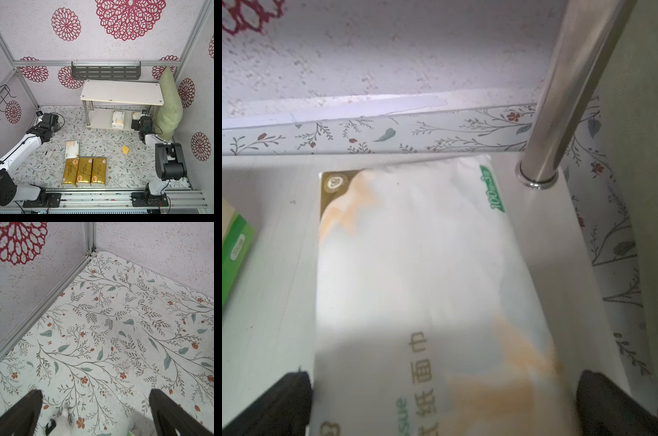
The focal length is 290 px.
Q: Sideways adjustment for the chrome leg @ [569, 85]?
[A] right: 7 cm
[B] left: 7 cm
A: [A] right: 7 cm
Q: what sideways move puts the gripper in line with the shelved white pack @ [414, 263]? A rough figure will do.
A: Left: 1 cm
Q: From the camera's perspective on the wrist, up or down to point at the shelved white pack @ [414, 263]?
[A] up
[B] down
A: [A] up
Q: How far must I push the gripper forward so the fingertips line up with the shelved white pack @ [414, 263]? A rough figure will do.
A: 3 cm
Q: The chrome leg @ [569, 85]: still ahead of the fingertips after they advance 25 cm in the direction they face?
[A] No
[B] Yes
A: [A] No
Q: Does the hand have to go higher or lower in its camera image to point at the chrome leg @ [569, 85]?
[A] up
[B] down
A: [A] up
